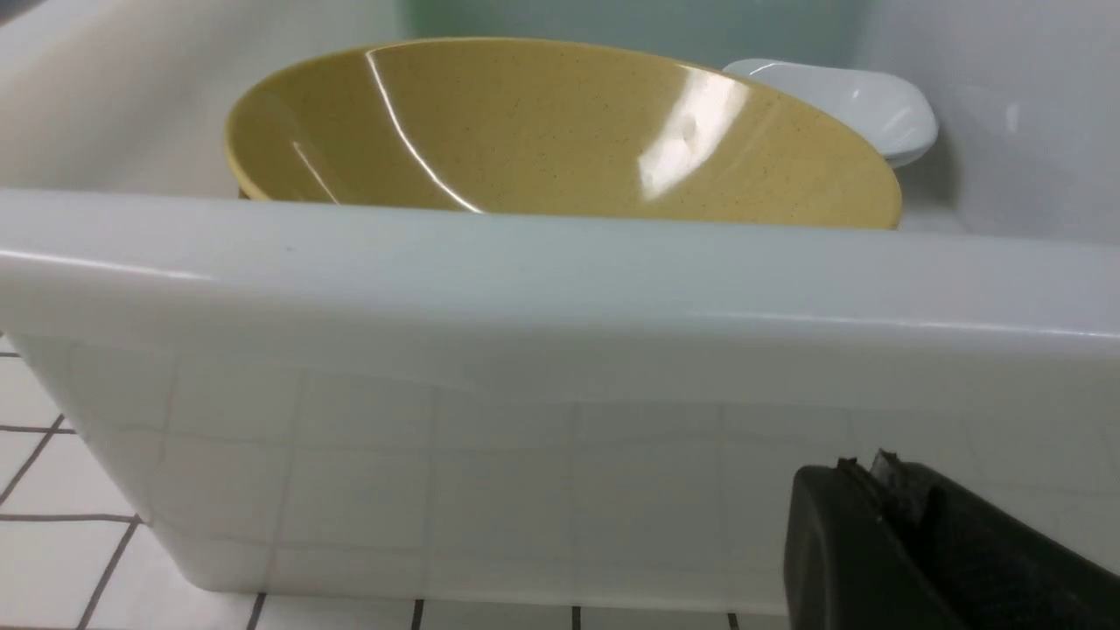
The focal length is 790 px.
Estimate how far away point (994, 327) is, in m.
0.132
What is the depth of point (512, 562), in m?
0.223
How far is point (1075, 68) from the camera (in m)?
0.360
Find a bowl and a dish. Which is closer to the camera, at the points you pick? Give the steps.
Bowl: pixel (560, 132), depth ≈ 36.7 cm
Dish: pixel (858, 100), depth ≈ 49.3 cm
Comparison: 36.7 < 49.3
Answer: bowl
